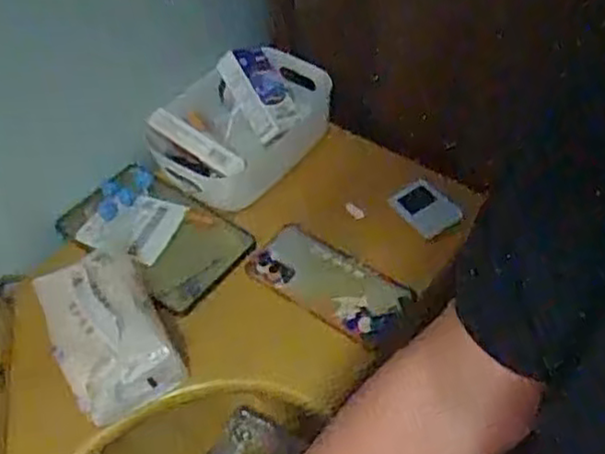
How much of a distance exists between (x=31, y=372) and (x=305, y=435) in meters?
0.290

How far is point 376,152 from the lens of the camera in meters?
0.867

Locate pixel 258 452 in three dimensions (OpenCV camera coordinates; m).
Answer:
(-0.046, 0.239, 0.772)

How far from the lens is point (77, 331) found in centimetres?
63.5

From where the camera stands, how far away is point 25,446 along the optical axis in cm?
64.9

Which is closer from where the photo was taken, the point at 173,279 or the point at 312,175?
the point at 173,279

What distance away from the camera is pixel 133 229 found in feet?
2.554

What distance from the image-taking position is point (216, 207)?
0.790m

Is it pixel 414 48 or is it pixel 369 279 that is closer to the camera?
pixel 369 279

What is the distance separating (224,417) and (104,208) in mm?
259

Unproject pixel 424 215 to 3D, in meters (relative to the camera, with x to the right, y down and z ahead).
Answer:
(0.133, -0.012, 0.763)

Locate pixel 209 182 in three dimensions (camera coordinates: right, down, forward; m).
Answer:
(-0.098, -0.047, 0.758)

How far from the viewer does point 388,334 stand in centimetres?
67.8

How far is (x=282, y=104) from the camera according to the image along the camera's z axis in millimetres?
776

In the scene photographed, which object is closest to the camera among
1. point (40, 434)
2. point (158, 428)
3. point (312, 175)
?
point (40, 434)

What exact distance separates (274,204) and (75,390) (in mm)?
286

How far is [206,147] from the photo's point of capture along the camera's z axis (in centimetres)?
75.1

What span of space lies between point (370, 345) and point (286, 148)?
0.816 ft

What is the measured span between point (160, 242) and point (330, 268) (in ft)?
0.627

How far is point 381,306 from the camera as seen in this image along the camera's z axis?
2.246 ft

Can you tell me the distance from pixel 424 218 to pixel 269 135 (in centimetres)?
19.2

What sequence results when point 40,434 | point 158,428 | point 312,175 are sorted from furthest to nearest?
point 312,175
point 158,428
point 40,434
